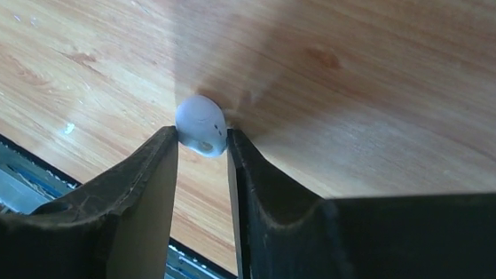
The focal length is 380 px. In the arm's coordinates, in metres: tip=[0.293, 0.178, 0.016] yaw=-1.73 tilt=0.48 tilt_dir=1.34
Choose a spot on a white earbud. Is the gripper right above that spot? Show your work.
White earbud: at (200, 124)
Spot straight below the gripper: (205, 134)
Gap right in the picture ≈ 0.000 m
Gap up in the picture ≈ 0.008 m
Picture right, in the arm's axes = (cos(yaw), sin(yaw)) = (cos(-1.73), sin(-1.73)) = (-0.159, -0.987)
Picture up, in the arm's axes = (-sin(yaw), cos(yaw)) = (0.987, -0.159)
Move = gap right × picture right + gap up × picture up = 0.000 × (-0.159, -0.987) + 0.008 × (0.987, -0.159) = (0.008, -0.001) m
Target = tip + move = (0.293, 0.178) + (0.008, -0.001) = (0.301, 0.177) m
Length of the move = √(0.008² + (-0.001)²) = 0.008 m
Lined up (within 0.02 m)? 0.008 < 0.02, so yes
